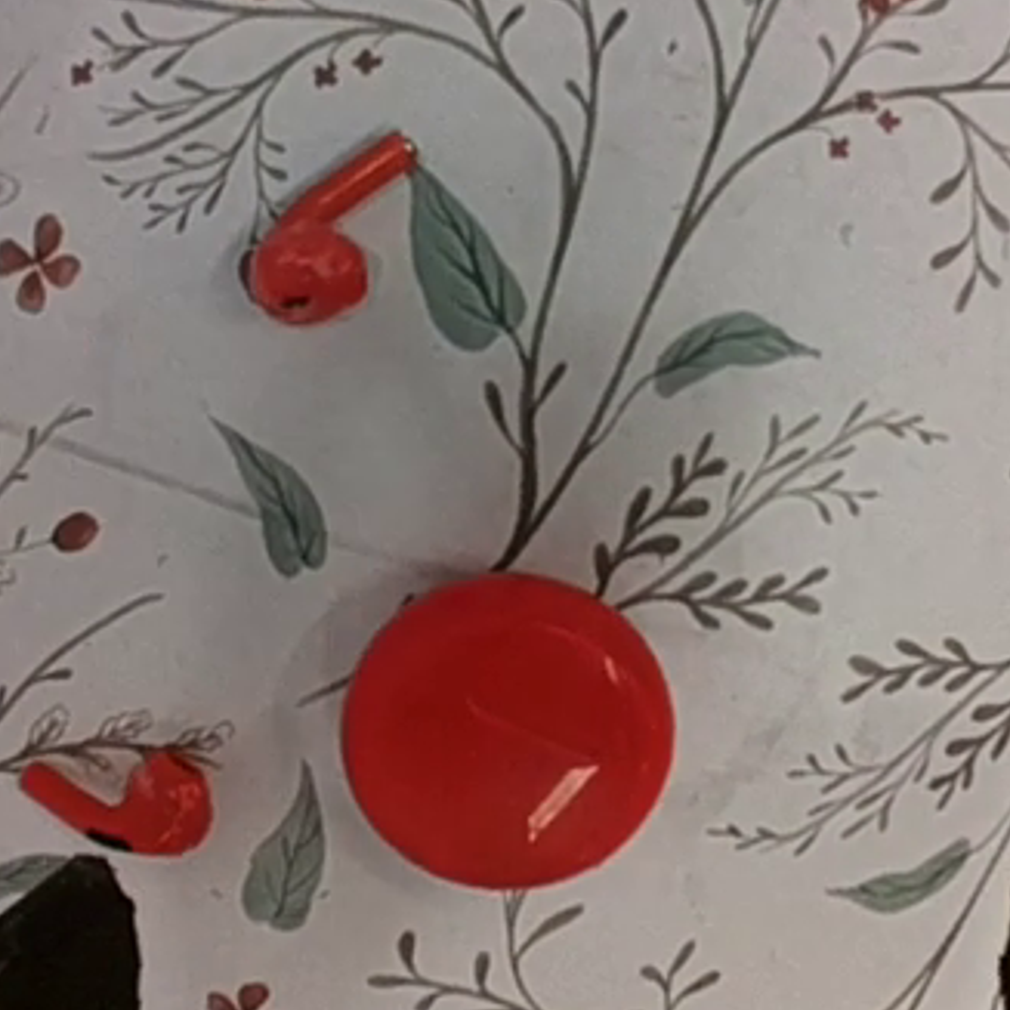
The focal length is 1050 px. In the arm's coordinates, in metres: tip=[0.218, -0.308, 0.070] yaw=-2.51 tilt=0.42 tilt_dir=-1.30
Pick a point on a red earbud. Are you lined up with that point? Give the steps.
Red earbud: at (162, 816)
Spot straight below the gripper: (516, 741)
Error right in the picture ≈ -0.054 m
Error up in the picture ≈ -0.015 m
Picture right, in the arm's axes = (cos(yaw), sin(yaw)) = (cos(-2.51), sin(-2.51)) = (-0.807, -0.590)
Picture up, in the arm's axes = (-sin(yaw), cos(yaw)) = (0.590, -0.807)
Move = error right * picture right + error up * picture up = -0.054 * (-0.807, -0.590) + (-0.015) * (0.590, -0.807) = (0.035, 0.044) m
Goal = tip + move = (0.218, -0.308) + (0.035, 0.044) = (0.253, -0.264) m
Distance to move = sqrt(0.035^2 + 0.044^2) = 0.056 m
Lined up (within 0.02 m)? 0.056 >= 0.02, so no
